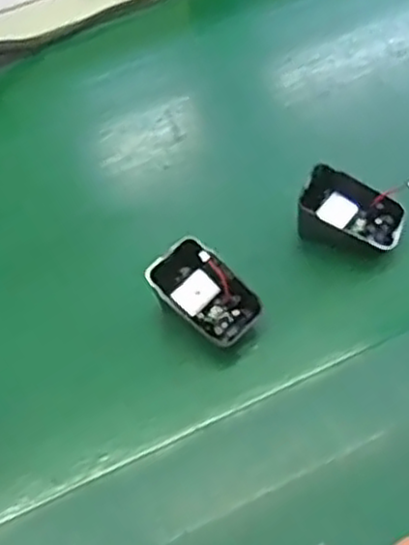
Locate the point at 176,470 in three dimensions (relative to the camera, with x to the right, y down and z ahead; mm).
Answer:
(-16, 112, 411)

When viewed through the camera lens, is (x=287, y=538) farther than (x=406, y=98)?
No

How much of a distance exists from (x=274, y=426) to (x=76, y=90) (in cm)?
45.4

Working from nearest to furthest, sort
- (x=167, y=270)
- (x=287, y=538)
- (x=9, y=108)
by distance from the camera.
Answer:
(x=287, y=538)
(x=167, y=270)
(x=9, y=108)

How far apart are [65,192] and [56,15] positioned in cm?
17.9

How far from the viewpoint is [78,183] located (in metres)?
0.766

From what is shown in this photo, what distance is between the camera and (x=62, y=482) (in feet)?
1.376

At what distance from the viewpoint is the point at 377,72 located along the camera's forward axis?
60.5 centimetres

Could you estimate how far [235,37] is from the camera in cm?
73.5

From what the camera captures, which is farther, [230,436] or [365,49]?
[365,49]

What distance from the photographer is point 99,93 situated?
0.748m

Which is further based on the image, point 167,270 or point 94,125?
point 94,125

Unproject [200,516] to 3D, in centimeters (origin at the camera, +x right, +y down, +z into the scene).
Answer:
(-0.2, 13.3, 39.7)

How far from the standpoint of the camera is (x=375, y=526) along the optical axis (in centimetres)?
39.5

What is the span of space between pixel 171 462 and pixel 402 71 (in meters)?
0.383

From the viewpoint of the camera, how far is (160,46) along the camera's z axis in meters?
0.742

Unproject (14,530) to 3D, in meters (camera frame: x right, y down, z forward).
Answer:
(-0.103, 0.141, 0.394)

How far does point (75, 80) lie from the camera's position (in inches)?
29.03

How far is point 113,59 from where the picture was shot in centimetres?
73.9

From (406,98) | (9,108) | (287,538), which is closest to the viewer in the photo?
(287,538)

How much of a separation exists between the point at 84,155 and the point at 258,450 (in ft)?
1.440

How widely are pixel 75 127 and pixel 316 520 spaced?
494 mm

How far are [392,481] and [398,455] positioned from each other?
0.015m
